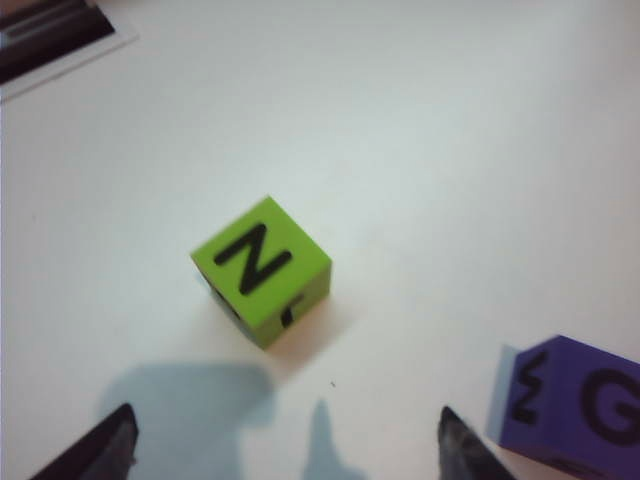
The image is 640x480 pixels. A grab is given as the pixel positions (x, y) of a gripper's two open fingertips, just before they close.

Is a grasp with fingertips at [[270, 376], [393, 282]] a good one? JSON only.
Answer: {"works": false, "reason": "slips"}

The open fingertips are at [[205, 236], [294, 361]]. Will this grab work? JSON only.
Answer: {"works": true}

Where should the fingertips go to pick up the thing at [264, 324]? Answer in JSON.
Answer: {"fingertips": [[212, 323], [318, 238]]}

